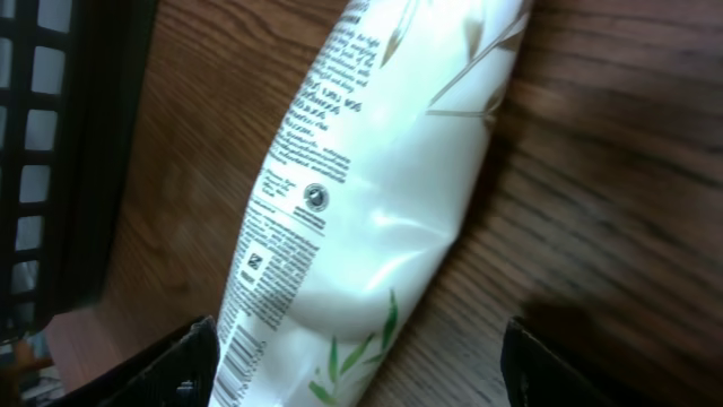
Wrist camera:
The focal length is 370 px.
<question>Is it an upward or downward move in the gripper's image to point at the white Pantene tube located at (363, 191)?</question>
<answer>Up</answer>
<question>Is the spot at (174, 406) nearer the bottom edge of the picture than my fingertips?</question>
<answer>Yes</answer>
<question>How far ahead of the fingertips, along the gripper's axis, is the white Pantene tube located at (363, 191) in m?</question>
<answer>0.018 m</answer>
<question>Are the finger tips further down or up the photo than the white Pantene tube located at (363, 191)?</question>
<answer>Down</answer>
